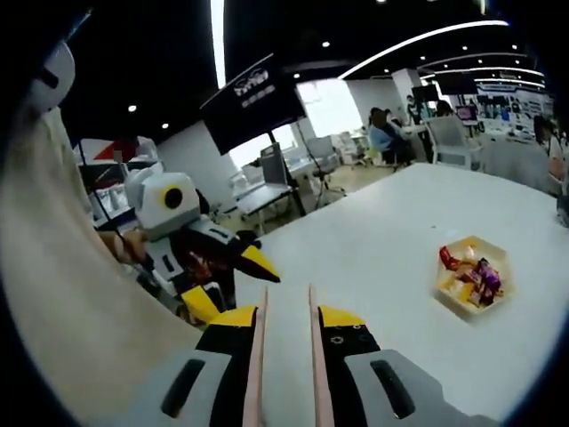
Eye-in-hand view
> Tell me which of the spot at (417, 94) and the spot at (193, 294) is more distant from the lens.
For the spot at (417, 94) versus the spot at (193, 294), the deeper object is the spot at (417, 94).
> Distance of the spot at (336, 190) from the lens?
The distance between the camera and the spot at (336, 190) comes out to 2.97 metres.
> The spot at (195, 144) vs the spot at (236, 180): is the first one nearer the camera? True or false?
false
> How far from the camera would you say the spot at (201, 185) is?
The spot at (201, 185) is at a depth of 4.29 metres.
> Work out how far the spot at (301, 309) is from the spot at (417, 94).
A string stretched from the spot at (301, 309) to the spot at (417, 94) would measure 4.19 metres.
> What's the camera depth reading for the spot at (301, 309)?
The camera sees the spot at (301, 309) at a depth of 0.39 metres.
